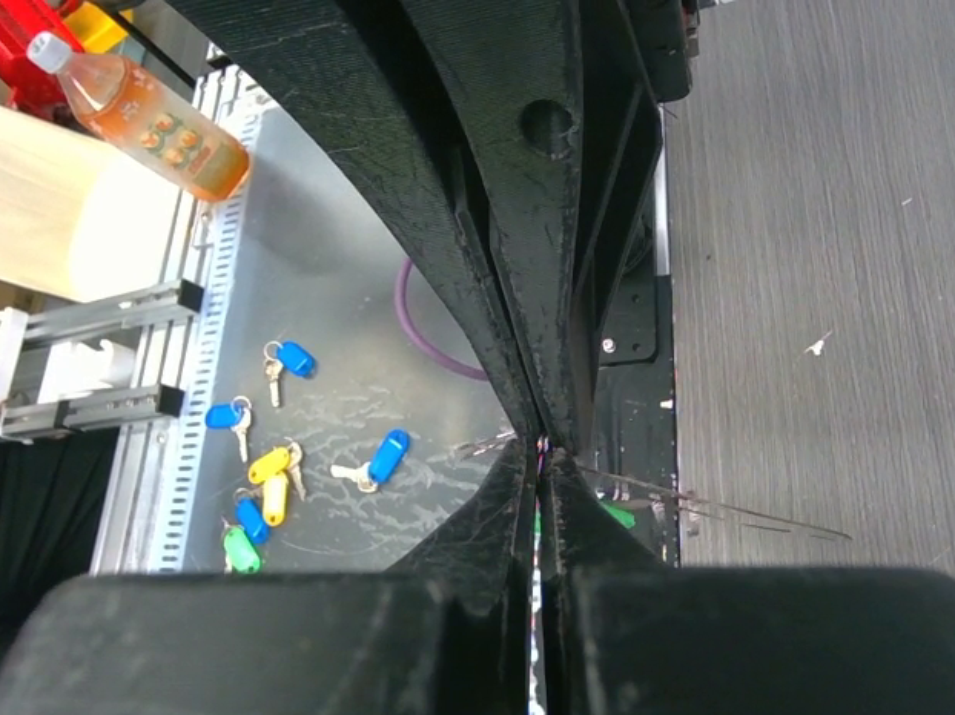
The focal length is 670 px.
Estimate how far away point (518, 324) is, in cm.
12.7
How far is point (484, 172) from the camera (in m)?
0.103
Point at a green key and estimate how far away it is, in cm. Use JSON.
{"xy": [241, 553], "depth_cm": 58.3}
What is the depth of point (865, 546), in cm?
41.0
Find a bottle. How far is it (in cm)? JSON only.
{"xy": [123, 103], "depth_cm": 60.8}
